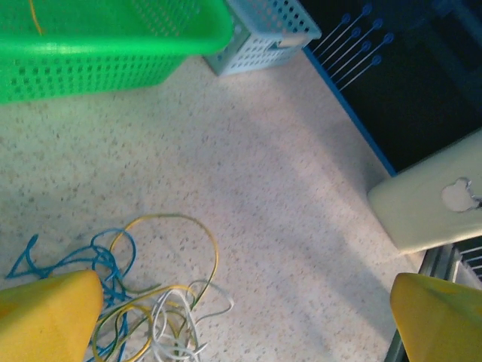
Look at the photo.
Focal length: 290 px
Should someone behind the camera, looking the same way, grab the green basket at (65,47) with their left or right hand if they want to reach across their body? right
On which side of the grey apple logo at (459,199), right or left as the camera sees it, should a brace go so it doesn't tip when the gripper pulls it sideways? left
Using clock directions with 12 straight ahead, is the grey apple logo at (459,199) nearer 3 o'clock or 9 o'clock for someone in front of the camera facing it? 9 o'clock
